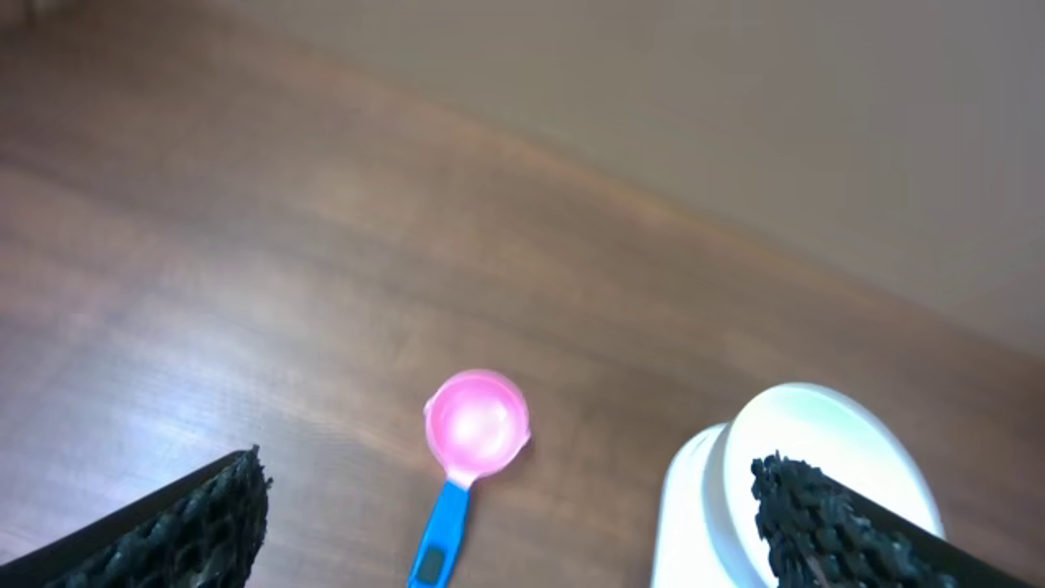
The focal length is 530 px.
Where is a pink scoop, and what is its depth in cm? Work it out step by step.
Pixel: (477, 415)
Opposite edges: (432, 447), (522, 397)
Apparent size = √((522 − 432)² + (447 − 397)²) = 103 px
Actual size ≈ 7.5 cm
Depth = focal length × actual size ÷ apparent size = 530 × 7.5 ÷ 103 = 38.6 cm
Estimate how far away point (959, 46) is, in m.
0.42
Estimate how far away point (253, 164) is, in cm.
49.2
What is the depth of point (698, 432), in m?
0.47
